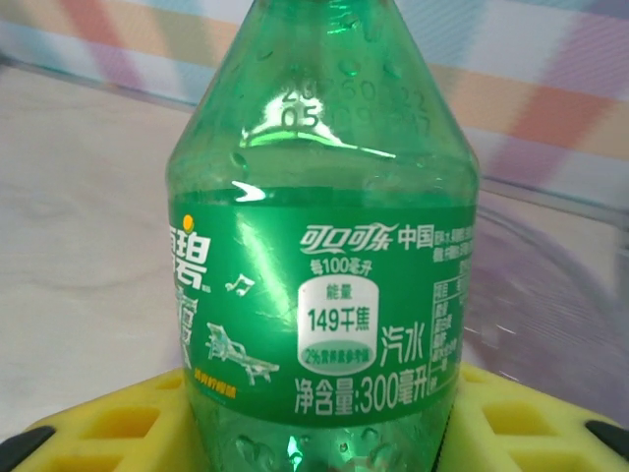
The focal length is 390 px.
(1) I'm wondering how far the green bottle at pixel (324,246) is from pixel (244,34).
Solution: approximately 4.2 cm
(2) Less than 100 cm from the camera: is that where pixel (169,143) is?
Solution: yes
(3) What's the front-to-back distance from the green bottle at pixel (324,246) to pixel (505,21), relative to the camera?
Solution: approximately 34.1 cm
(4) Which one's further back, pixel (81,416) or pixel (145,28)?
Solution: pixel (145,28)
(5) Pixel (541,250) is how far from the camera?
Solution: approximately 53.6 cm
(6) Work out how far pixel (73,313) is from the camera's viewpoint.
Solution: approximately 52.3 cm
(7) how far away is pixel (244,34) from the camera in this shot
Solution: approximately 6.9 cm
